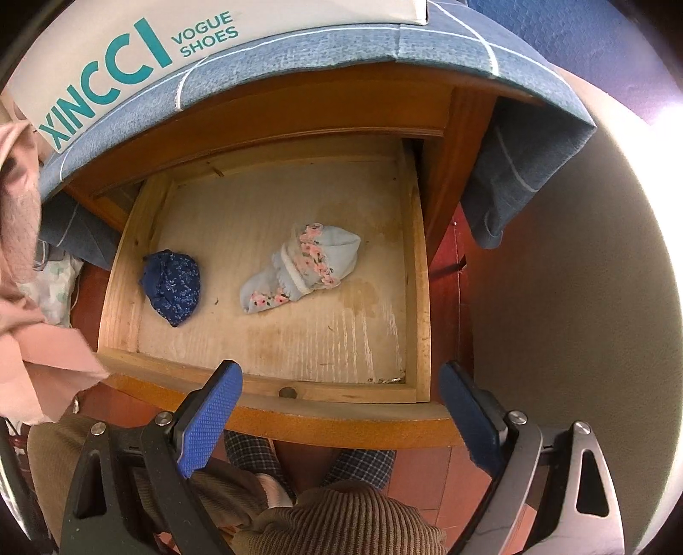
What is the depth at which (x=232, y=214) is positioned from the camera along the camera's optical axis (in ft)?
1.017

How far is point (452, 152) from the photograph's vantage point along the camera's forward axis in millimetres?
168

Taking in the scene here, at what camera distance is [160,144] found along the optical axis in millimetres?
160

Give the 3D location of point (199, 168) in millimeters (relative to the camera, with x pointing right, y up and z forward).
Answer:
(-213, 177, 323)

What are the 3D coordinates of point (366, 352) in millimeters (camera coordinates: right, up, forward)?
(23, -62, 240)

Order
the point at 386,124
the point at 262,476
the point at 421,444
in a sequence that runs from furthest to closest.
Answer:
the point at 262,476 > the point at 386,124 > the point at 421,444

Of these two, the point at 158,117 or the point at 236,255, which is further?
the point at 236,255

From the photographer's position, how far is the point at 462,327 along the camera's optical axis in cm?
52.4

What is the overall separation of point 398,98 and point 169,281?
298mm

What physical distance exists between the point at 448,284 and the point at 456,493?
0.493 metres

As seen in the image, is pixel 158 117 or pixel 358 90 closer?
pixel 158 117

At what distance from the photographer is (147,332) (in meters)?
0.276

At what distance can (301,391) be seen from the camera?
17.3 centimetres

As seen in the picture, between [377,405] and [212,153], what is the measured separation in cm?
23.3

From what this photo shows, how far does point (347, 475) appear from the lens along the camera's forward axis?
0.371 m

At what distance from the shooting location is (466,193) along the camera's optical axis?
8.47 inches

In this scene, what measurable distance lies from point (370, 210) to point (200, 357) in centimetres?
25.6

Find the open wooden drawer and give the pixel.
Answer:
(265, 397)
